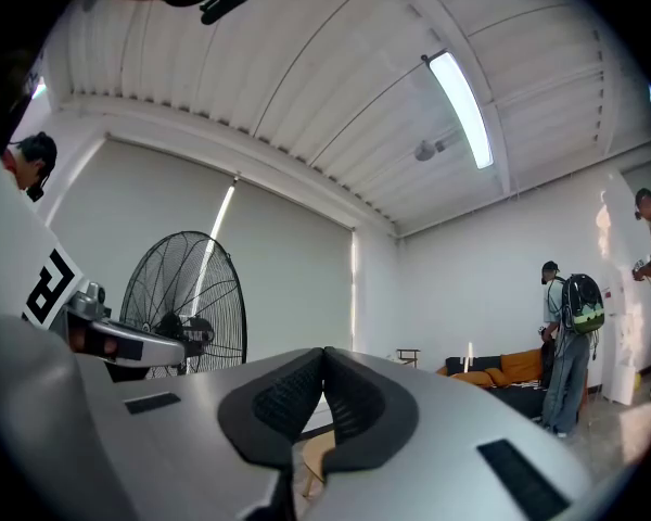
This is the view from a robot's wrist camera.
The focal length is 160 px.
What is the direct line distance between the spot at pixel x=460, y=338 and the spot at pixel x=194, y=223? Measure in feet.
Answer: 12.4 ft.
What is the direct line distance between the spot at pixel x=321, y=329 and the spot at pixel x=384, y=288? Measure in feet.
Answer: 4.1 ft.
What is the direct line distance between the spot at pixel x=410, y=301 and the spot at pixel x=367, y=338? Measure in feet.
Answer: 4.3 ft.
